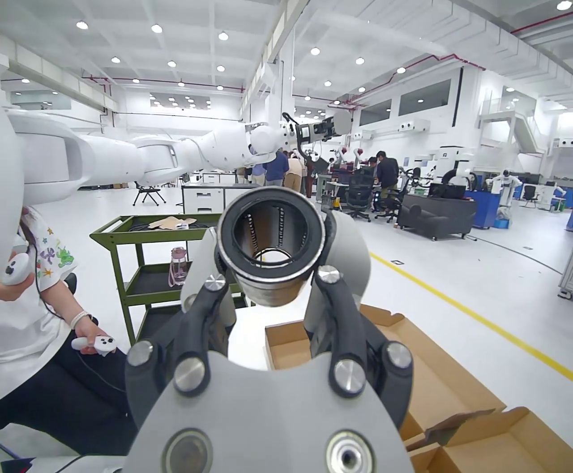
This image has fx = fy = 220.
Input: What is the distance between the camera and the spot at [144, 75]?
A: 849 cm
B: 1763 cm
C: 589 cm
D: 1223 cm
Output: C
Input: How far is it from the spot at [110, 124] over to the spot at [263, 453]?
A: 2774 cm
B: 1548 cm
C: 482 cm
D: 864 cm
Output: D
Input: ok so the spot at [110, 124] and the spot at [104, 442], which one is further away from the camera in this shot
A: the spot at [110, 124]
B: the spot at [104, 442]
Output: A
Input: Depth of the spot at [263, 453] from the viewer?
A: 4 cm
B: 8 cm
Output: A
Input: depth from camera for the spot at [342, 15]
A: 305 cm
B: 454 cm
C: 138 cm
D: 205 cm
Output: A
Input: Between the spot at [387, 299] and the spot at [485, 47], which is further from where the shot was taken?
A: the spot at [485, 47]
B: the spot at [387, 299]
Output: A
